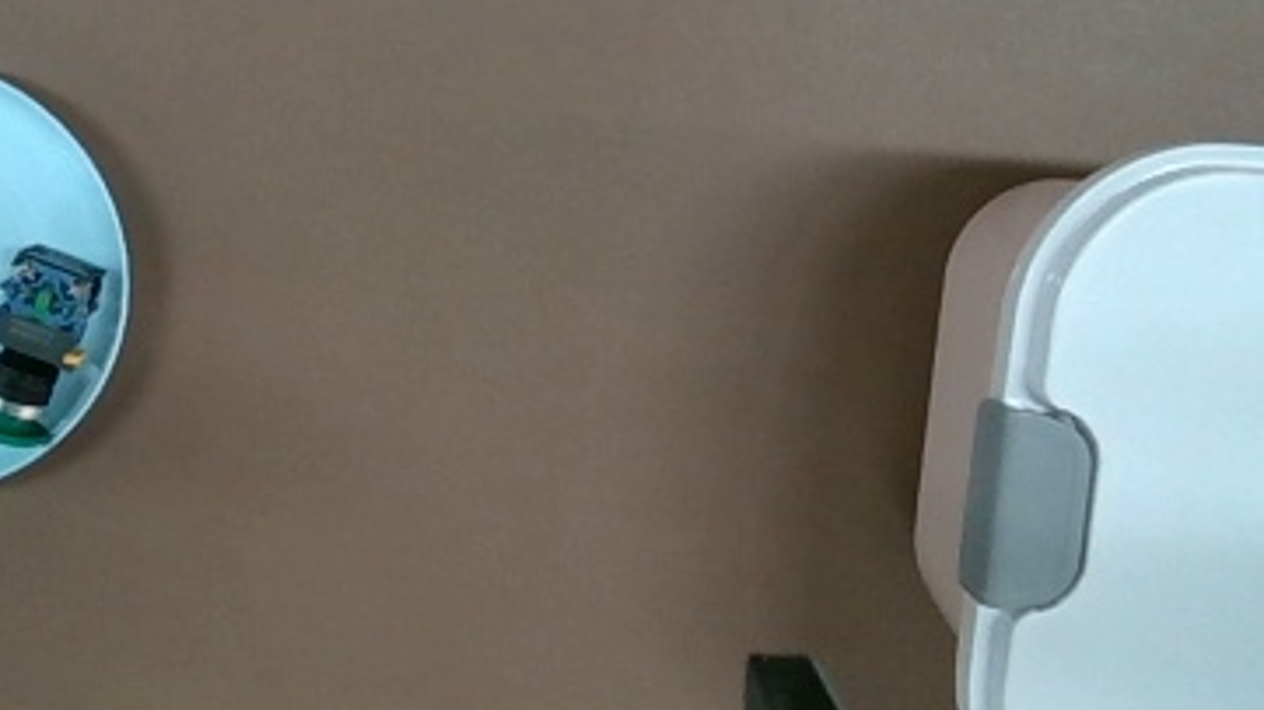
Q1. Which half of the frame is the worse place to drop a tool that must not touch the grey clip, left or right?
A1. right

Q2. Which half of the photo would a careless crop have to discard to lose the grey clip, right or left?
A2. right

